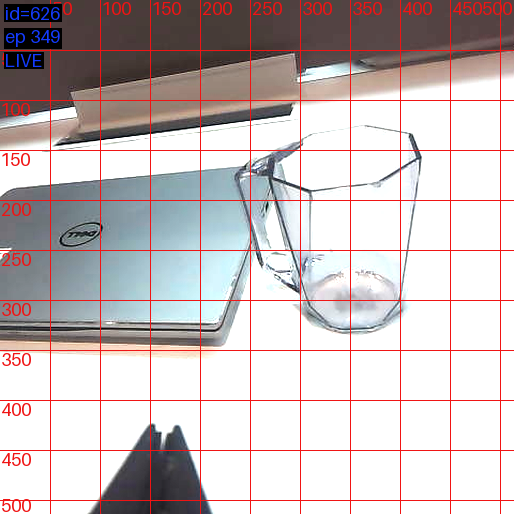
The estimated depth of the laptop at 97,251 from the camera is 40.5 cm.
